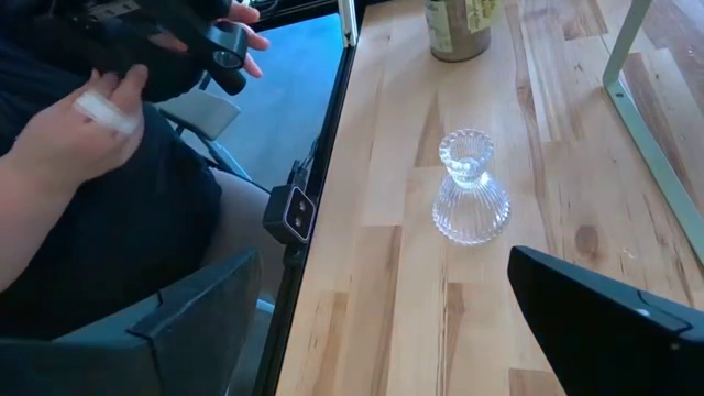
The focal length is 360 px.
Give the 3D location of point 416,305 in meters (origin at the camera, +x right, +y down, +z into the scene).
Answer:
(0.048, 0.091, 0.302)

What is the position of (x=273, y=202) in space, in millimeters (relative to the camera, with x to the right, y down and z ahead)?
(-83, 5, 345)

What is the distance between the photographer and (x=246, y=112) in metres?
2.012

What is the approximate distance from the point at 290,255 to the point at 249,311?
27.0cm

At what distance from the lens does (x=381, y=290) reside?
31.8cm

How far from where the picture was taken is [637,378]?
65mm

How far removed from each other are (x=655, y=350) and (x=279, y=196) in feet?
1.033

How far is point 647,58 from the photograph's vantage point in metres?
0.366

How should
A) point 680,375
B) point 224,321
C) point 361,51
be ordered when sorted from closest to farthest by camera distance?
1. point 680,375
2. point 224,321
3. point 361,51

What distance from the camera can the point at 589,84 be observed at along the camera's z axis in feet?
1.221

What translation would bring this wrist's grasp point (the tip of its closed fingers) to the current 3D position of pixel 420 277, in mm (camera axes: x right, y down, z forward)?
(44, 52, 205)

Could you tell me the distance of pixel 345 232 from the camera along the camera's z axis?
364 mm

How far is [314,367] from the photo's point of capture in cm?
29.9

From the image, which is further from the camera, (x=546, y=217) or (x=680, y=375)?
(x=546, y=217)

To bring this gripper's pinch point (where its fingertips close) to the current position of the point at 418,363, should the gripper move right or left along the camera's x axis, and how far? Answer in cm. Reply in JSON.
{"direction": "right", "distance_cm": 3.6}

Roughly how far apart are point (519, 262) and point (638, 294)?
0.031m

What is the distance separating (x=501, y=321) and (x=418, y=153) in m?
0.191

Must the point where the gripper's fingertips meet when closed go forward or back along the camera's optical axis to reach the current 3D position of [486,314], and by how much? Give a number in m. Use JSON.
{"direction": "forward", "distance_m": 0.172}

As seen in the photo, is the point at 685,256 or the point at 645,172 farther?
the point at 645,172

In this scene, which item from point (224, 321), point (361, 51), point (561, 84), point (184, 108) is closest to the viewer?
point (224, 321)

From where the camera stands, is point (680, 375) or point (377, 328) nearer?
point (680, 375)

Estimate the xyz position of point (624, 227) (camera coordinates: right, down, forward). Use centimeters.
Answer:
(21.3, 2.4, 28.5)

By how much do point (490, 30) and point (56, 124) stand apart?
1.518 ft

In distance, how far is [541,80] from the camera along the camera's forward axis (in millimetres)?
394

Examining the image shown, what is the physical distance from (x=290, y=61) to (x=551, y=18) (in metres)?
1.943

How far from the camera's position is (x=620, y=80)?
1.186ft

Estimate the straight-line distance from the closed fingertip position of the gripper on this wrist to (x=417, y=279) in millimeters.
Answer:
216
